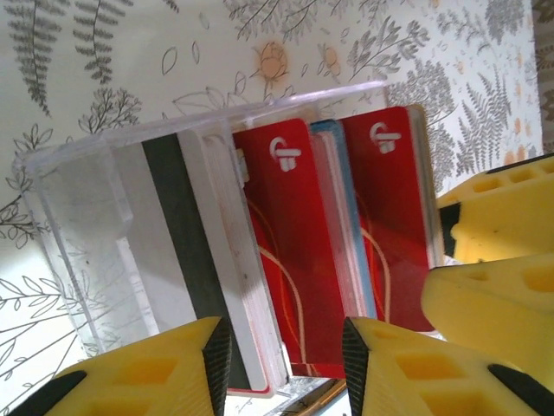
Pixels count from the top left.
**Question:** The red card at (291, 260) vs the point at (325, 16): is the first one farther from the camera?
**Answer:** no

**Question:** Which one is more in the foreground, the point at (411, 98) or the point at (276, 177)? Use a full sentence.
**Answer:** Of the point at (411, 98) and the point at (276, 177), the shallower in depth is the point at (276, 177).

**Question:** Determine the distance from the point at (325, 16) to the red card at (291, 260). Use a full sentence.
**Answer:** The segment joining the point at (325, 16) and the red card at (291, 260) has a length of 15.4 cm.

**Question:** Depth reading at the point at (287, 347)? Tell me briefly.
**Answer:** The point at (287, 347) sits 12.4 cm from the camera.

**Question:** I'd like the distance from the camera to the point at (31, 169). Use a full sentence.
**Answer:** Measured from the camera, the point at (31, 169) is 11.2 cm away.

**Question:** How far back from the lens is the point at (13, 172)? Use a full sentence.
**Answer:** By my estimate, the point at (13, 172) is 10.9 cm from the camera.

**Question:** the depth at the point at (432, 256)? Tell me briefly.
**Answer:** The depth of the point at (432, 256) is 11.8 cm.

